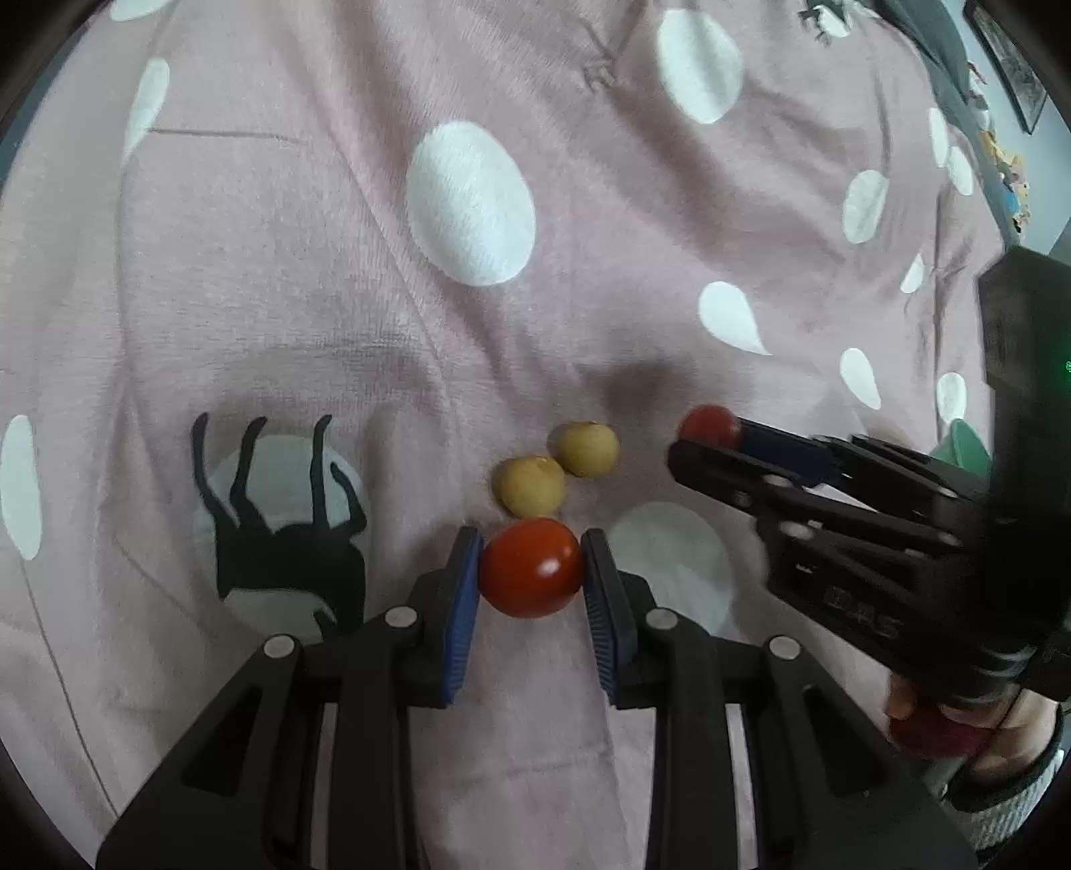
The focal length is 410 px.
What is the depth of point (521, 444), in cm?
18.0
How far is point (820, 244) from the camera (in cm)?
23.8
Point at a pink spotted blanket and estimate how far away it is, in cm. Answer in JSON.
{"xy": [335, 302], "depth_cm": 12.0}
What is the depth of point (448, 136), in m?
0.130
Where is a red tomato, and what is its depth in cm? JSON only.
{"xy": [531, 567], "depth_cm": 10.4}
